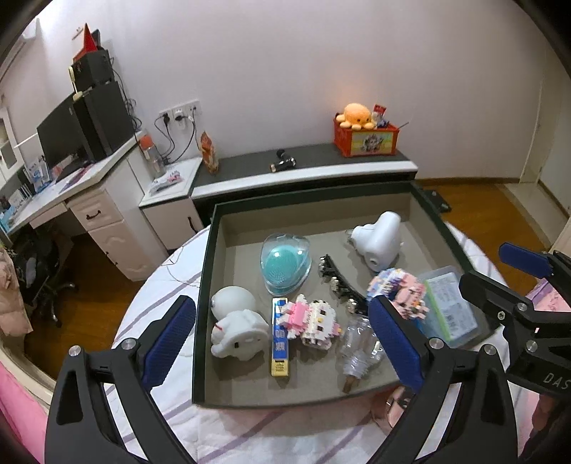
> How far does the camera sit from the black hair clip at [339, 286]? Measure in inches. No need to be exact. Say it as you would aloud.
Nine inches
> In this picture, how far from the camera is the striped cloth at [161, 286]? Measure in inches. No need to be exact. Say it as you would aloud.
Ten inches
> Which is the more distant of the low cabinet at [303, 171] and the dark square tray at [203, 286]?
The low cabinet
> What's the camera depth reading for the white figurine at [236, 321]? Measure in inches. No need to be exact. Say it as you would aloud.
Seven inches
